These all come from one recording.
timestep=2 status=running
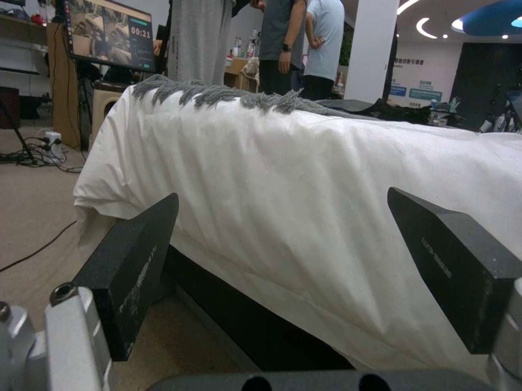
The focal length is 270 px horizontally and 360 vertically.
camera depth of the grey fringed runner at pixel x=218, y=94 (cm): 42.6
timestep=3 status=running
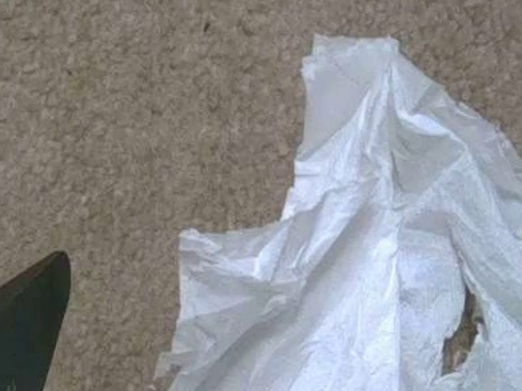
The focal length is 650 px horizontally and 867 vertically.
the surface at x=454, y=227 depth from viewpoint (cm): 14.9
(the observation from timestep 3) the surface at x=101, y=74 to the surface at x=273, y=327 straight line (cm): 8.4
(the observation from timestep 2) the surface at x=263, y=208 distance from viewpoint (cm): 33.5
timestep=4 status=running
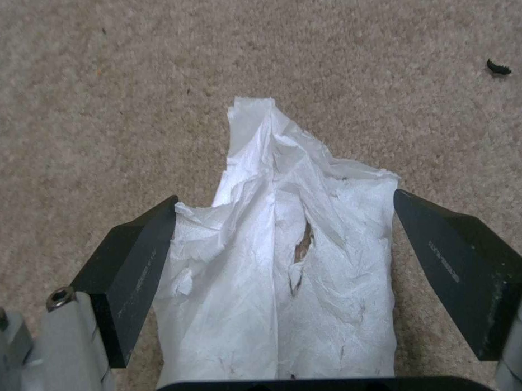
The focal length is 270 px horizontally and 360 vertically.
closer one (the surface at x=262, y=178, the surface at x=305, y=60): surface at x=262, y=178
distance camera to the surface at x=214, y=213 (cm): 13.1
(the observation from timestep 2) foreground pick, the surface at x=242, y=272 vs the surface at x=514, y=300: surface at x=514, y=300
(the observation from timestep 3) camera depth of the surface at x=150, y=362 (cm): 16.6
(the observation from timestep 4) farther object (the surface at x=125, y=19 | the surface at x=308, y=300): surface at x=125, y=19
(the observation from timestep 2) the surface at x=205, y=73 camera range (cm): 103.8
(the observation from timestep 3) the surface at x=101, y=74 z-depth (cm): 19.2
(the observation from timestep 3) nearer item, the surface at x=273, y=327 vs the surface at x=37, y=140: surface at x=273, y=327
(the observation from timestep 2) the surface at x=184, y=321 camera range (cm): 80.9
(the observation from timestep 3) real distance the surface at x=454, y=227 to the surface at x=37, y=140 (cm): 11.6
